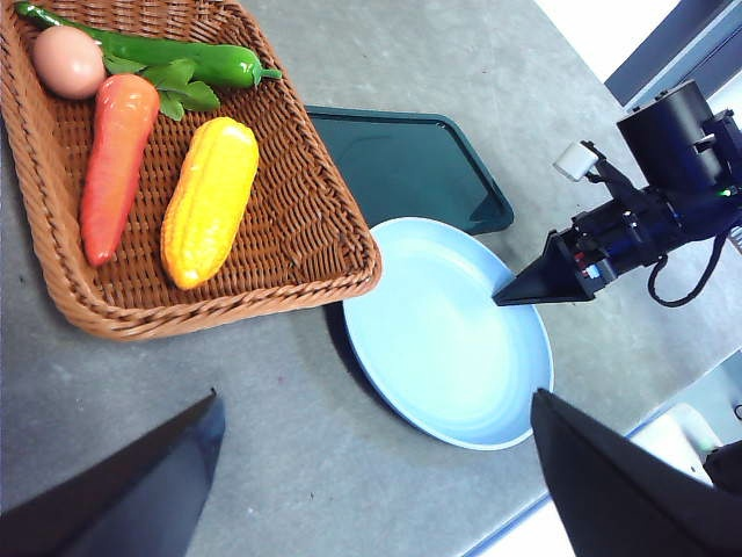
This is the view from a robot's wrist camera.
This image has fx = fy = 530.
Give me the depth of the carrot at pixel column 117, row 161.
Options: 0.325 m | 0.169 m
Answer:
0.325 m
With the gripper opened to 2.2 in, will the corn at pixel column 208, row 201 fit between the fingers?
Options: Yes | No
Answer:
Yes
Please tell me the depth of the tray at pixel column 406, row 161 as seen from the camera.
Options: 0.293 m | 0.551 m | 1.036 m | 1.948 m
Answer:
0.551 m
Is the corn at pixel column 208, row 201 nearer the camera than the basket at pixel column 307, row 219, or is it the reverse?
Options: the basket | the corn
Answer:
the corn
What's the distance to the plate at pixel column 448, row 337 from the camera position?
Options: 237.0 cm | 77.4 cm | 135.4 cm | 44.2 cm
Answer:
44.2 cm
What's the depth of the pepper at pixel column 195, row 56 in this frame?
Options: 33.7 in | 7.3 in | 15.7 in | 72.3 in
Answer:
15.7 in
